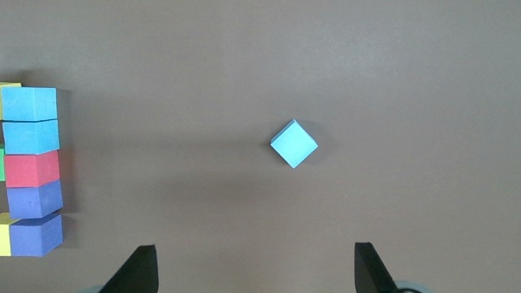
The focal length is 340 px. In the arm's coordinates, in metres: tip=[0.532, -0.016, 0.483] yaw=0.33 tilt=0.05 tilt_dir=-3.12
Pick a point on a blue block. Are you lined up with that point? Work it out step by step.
Blue block: pixel (292, 143)
Spot straight below the gripper: (281, 136)
Gap right in the picture ≈ 0.020 m
Gap up in the picture ≈ -0.011 m
Picture right, in the arm's axes = (cos(yaw), sin(yaw)) = (cos(0.33), sin(0.33)) = (0.946, 0.324)
Picture up, in the arm's axes = (-sin(yaw), cos(yaw)) = (-0.324, 0.946)
Move = gap right * picture right + gap up * picture up = 0.020 * (0.946, 0.324) + (-0.011) * (-0.324, 0.946) = (0.022, -0.004) m
Goal = tip + move = (0.532, -0.016) + (0.022, -0.004) = (0.554, -0.020) m
Distance to move = sqrt(0.022^2 + (-0.004)^2) = 0.022 m
Lined up (within 0.02 m)? 0.022 >= 0.02, so no
